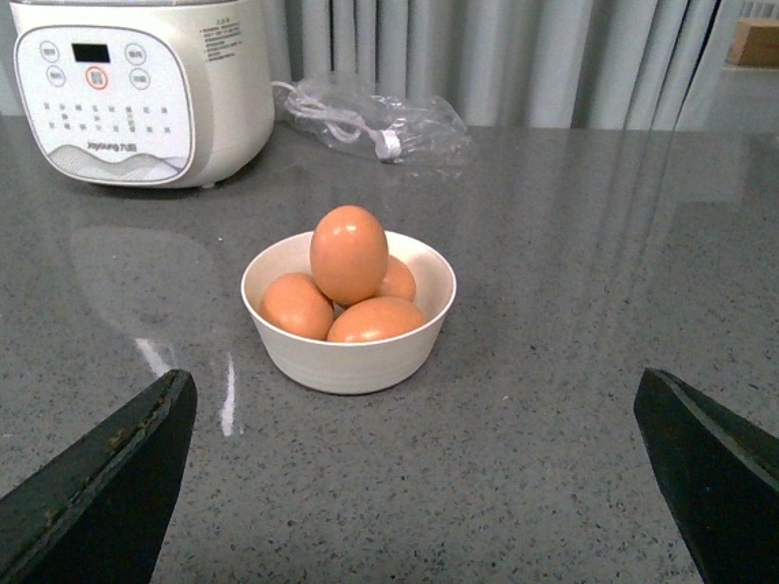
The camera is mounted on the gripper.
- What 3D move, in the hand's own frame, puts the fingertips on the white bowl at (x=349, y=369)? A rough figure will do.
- left: 1 cm / down: 11 cm / forward: 13 cm
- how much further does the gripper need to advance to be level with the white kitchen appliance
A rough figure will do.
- 37 cm
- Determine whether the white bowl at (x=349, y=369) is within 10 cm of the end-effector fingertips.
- no
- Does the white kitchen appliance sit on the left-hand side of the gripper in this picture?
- yes
